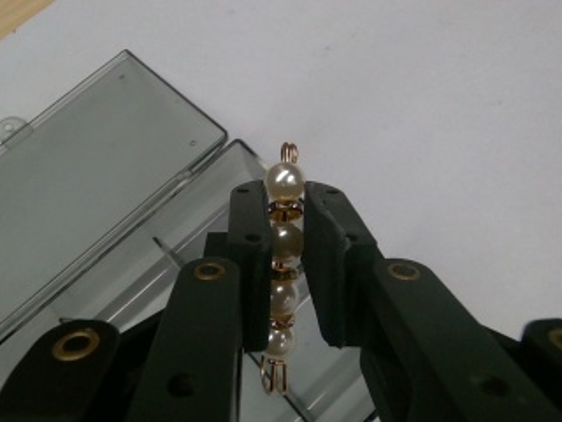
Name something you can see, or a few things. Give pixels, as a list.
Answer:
- clear grey plastic compartment box (53, 229)
- short pearl-and-gold-wire bead pin (283, 264)

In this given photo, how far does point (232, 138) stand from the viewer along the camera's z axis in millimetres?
232

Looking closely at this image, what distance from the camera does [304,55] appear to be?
0.248 metres

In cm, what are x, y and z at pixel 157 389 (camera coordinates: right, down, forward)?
(-1.6, 2.3, 4.9)

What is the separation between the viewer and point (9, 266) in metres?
0.207

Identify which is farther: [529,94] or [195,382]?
[529,94]

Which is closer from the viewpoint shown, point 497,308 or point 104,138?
point 497,308

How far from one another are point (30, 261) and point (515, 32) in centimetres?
32.3

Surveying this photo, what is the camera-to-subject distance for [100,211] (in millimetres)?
214

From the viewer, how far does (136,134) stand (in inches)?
8.94

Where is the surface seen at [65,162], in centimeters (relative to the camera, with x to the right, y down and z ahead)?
(-13.4, -3.0, 22.9)

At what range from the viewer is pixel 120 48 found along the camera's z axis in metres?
0.258

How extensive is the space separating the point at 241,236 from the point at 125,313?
5.80 inches

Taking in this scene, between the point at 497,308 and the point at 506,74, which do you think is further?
the point at 506,74

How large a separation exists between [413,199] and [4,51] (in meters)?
0.300

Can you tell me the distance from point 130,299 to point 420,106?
20.1cm

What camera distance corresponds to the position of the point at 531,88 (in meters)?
0.234

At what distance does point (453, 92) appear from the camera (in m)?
0.235
